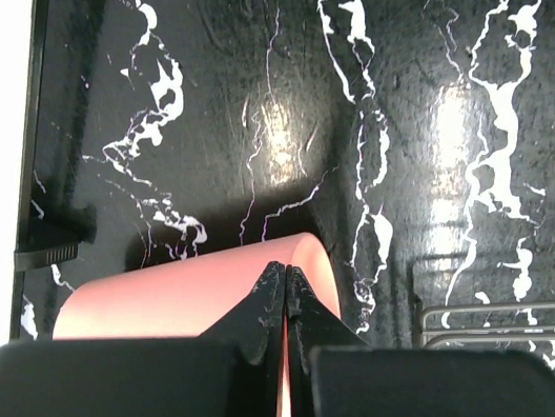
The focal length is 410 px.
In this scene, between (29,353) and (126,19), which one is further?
(126,19)

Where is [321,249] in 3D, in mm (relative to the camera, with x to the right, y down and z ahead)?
(22, 21, 209)

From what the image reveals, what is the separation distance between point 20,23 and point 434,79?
0.172 metres

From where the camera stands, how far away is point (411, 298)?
0.217 metres

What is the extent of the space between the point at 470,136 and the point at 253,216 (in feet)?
0.363

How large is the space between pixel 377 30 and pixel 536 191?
0.335 ft

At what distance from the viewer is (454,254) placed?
0.202 metres

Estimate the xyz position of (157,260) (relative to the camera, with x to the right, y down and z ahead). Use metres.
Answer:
(-0.070, 0.030, 0.240)

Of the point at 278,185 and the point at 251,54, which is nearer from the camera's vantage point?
the point at 251,54

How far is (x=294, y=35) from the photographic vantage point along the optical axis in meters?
0.177

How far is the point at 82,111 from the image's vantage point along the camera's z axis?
211mm

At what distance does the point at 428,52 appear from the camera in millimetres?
168

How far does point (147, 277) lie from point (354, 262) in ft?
0.342

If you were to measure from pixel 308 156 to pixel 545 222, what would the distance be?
11.6 centimetres

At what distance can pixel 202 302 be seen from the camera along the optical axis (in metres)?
0.169

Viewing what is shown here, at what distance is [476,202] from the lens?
0.189 meters

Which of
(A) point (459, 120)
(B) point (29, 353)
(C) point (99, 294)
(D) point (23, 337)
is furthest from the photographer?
(D) point (23, 337)

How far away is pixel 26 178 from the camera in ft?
0.688

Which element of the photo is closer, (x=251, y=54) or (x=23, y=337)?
(x=251, y=54)

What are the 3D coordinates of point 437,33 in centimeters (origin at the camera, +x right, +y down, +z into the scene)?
(6.5, -7.1, 16.5)

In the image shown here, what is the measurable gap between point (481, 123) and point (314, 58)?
7.8 centimetres

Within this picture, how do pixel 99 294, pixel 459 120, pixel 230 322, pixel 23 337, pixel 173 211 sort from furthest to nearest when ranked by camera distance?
pixel 23 337 > pixel 173 211 > pixel 99 294 > pixel 459 120 > pixel 230 322

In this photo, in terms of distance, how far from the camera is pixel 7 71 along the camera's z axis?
0.176 meters
